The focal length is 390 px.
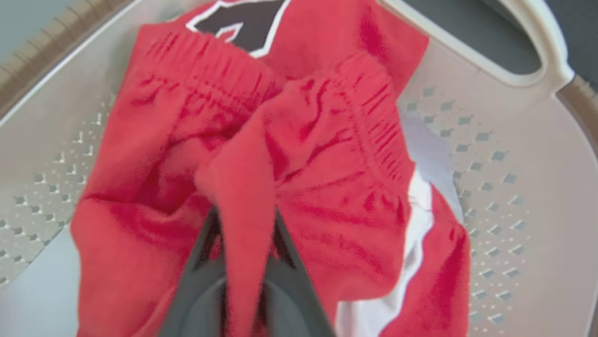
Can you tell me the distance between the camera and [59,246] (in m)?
0.20

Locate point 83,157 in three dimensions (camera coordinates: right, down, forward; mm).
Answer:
(-112, -6, 189)

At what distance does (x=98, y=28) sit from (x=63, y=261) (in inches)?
5.16

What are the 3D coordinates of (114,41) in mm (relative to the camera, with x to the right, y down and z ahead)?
(-82, -58, 166)

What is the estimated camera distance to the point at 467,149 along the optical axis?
227 mm

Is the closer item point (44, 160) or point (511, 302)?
point (44, 160)

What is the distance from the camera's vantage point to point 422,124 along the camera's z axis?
0.23m

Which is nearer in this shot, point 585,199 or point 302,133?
point 302,133

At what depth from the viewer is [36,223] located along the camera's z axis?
184mm

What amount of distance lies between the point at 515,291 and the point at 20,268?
252 millimetres

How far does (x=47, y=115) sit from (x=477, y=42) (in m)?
0.36

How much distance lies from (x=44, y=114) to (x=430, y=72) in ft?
0.61

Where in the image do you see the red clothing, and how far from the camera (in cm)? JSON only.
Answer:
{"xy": [329, 154], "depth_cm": 12.1}

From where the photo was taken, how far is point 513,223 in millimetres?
212

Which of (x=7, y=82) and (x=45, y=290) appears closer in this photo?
(x=7, y=82)

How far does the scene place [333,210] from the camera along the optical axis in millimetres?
119

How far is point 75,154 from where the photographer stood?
18.3 cm

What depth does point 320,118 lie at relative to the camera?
4.85 inches
